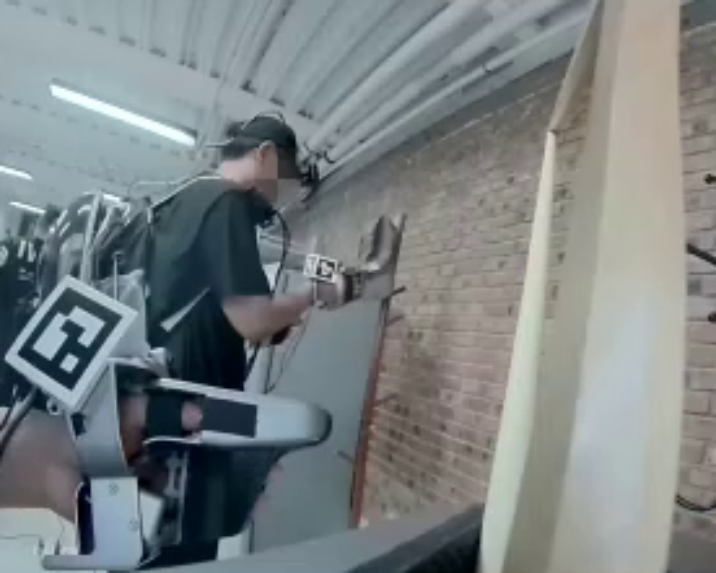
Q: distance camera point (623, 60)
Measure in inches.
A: ~2.7in
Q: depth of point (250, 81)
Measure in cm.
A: ~285.1cm
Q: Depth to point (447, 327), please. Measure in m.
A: ~1.578m
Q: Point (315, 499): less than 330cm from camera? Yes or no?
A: yes
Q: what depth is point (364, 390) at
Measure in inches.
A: ~54.3in
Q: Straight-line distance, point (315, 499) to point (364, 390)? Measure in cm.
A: ~59.9cm
